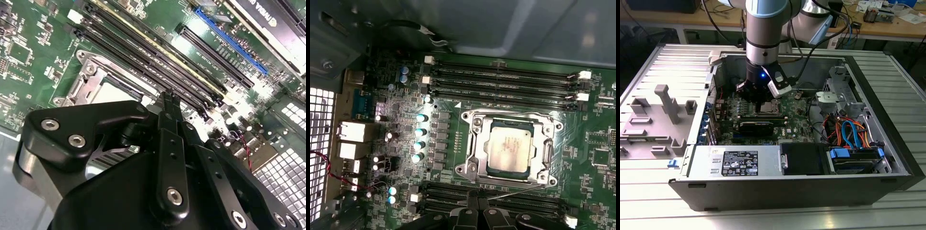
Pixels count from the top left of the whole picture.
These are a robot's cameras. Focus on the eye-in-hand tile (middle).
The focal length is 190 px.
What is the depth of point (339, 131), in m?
0.172
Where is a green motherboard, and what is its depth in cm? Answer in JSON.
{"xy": [597, 201], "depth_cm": 18.7}
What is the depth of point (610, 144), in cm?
18.7
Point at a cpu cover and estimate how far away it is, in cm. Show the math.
Position in the image: (475, 155)
Endpoints: (467, 145), (552, 151)
Apparent size = √((552 - 467)² + (151 - 145)²) = 85 px
Real size ≈ 8.4 cm
Depth = focal length · real size / apparent size = 190 · 8.4 / 85 = 18.8 cm
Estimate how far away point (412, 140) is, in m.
0.199
